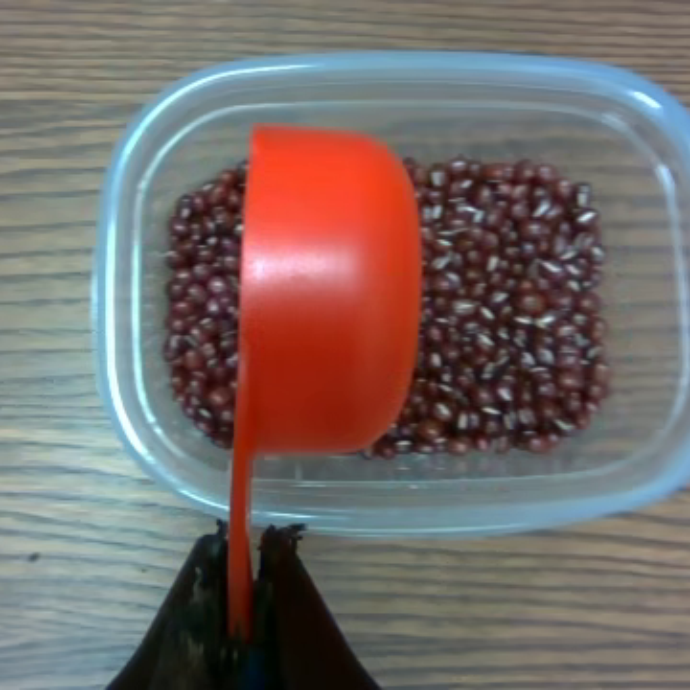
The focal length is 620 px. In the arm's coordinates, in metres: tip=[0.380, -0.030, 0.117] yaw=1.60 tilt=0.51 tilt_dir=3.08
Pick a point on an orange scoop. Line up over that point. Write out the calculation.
Orange scoop: pixel (330, 280)
Spot straight below the gripper: (248, 506)
Error right in the picture ≈ 0.010 m
Error up in the picture ≈ 0.044 m
Picture right, in the arm's axes = (cos(yaw), sin(yaw)) = (cos(1.60), sin(1.60)) = (-0.029, 1.000)
Picture up, in the arm's axes = (-sin(yaw), cos(yaw)) = (-1.000, -0.029)
Move = error right × picture right + error up × picture up = 0.010 × (-0.029, 1.000) + 0.044 × (-1.000, -0.029) = (-0.044, 0.009) m
Goal = tip + move = (0.380, -0.030) + (-0.044, 0.009) = (0.336, -0.021) m
Distance to move = √((-0.044)² + 0.009²) = 0.045 m
Lined up before moving (within 0.02 m)? 0.045 ≥ 0.02, so no
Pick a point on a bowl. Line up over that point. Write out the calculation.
Bowl: pixel (491, 106)
Spot straight below the gripper: (248, 506)
Error right in the picture ≈ 0.063 m
Error up in the picture ≈ 0.103 m
Picture right, in the arm's axes = (cos(yaw), sin(yaw)) = (cos(1.60), sin(1.60)) = (-0.029, 1.000)
Picture up, in the arm's axes = (-sin(yaw), cos(yaw)) = (-1.000, -0.029)
Move = error right × picture right + error up × picture up = 0.063 × (-0.029, 1.000) + 0.103 × (-1.000, -0.029) = (-0.105, 0.060) m
Goal = tip + move = (0.380, -0.030) + (-0.105, 0.060) = (0.275, 0.030) m
Distance to move = √((-0.105)² + 0.060²) = 0.121 m
Lined up before moving (within 0.02 m)? 0.121 ≥ 0.02, so no
